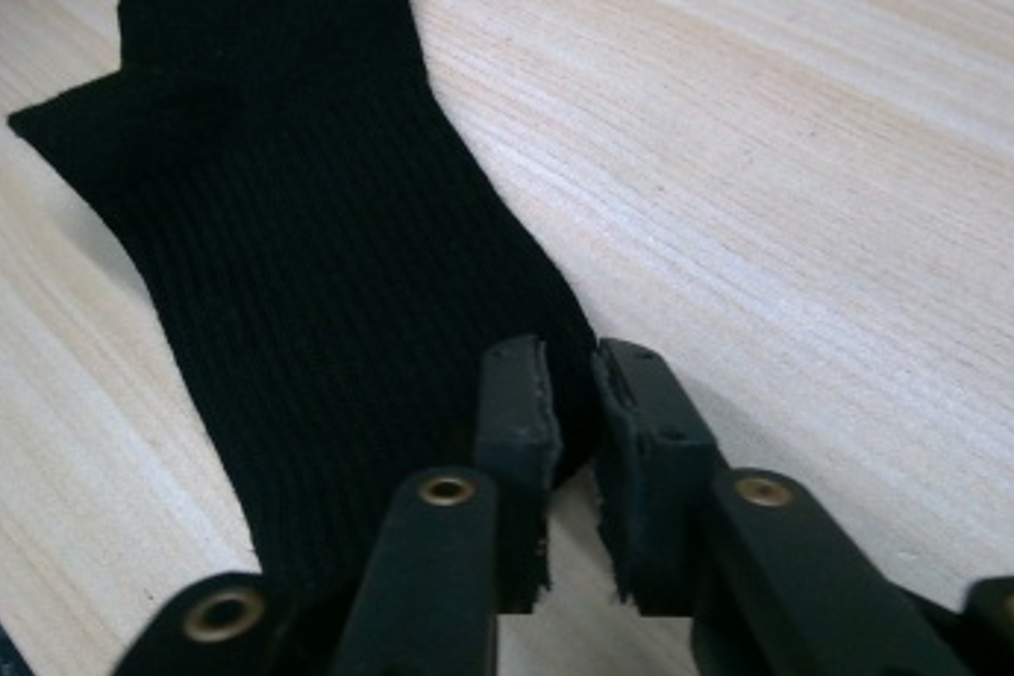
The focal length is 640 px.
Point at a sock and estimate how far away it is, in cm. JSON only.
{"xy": [263, 154], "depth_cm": 15.0}
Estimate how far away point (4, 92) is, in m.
0.179
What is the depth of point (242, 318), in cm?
12.3
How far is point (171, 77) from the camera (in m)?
0.161
